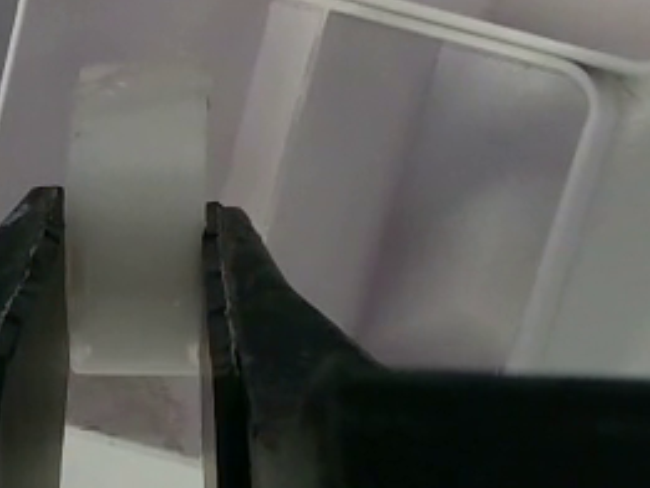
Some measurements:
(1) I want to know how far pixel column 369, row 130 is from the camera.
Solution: 22.3 centimetres
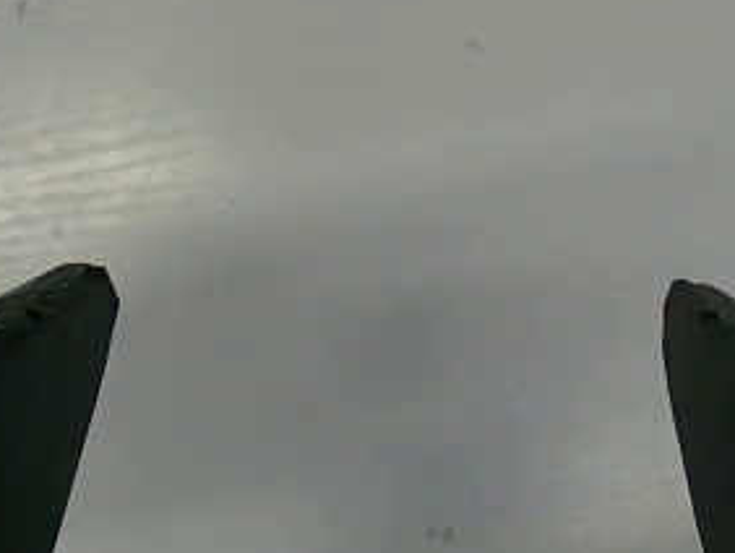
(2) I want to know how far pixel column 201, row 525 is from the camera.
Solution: 32.6 centimetres
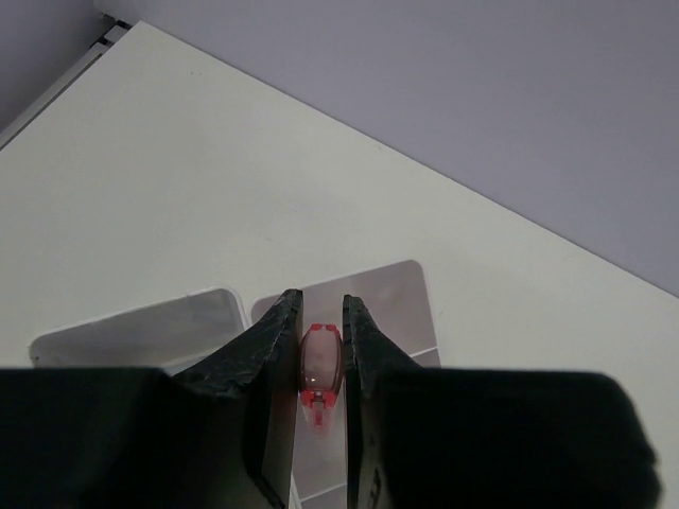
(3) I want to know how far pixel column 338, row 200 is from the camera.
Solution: 37.8 centimetres
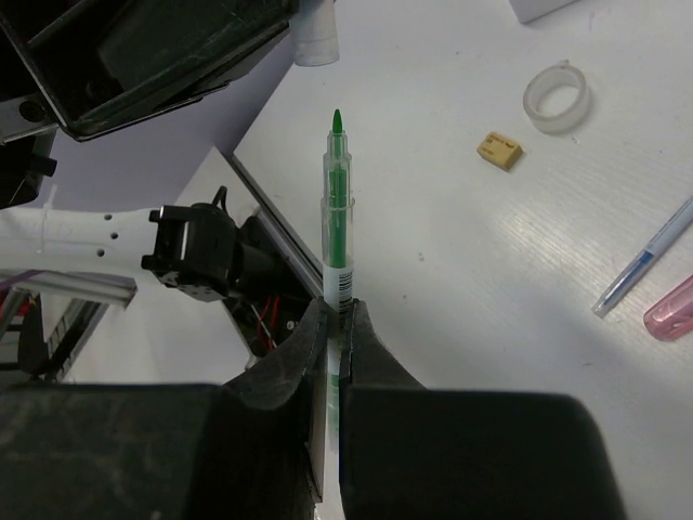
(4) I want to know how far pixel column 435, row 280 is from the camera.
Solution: 38.4 centimetres
